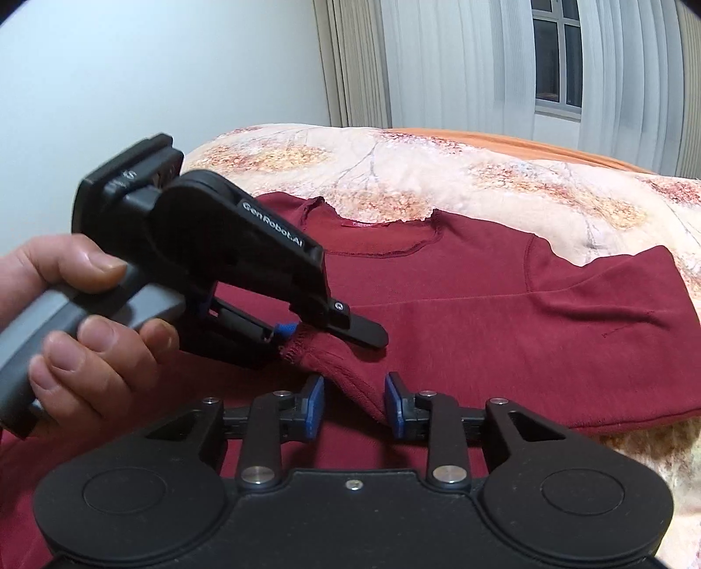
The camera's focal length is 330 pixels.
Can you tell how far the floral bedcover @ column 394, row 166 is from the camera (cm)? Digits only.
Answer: 46.7
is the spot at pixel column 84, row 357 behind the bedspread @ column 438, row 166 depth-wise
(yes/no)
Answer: No.
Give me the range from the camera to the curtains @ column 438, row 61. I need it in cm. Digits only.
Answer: 190.7
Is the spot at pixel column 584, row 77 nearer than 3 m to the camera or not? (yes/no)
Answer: Yes.
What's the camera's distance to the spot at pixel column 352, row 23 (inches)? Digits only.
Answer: 74.3
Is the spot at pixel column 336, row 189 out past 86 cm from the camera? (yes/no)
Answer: No.
